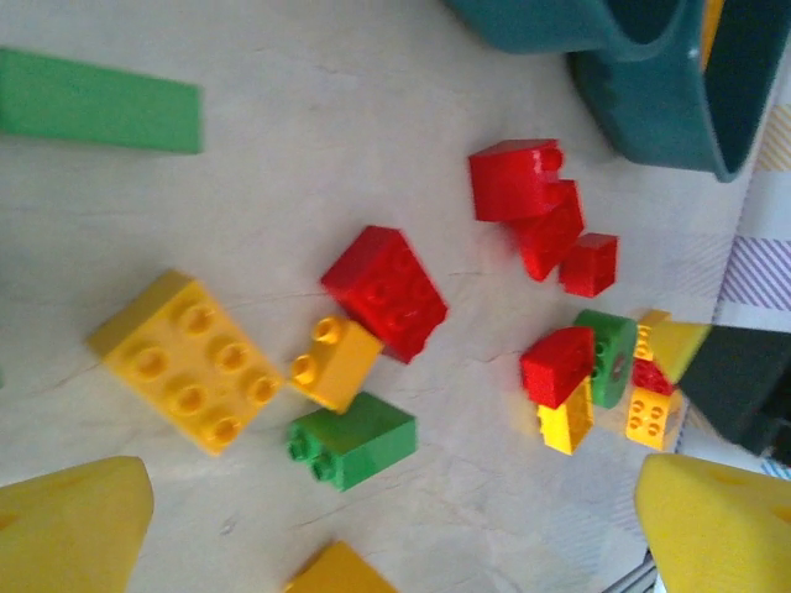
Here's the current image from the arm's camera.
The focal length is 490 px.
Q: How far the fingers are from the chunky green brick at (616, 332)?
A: The chunky green brick at (616, 332) is 0.264 meters away.
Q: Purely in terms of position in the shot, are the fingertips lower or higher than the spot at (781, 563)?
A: The fingertips are higher in the shot.
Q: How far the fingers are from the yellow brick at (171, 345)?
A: The yellow brick at (171, 345) is 0.074 meters away.
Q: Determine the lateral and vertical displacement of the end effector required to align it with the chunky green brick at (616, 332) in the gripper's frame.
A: To line the gripper up with the chunky green brick at (616, 332) in its own frame, it should move 0.147 meters to the right and 0.085 meters down.
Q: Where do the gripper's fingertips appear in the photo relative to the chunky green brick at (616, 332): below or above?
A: The gripper's fingertips appear below the chunky green brick at (616, 332) in the photo.
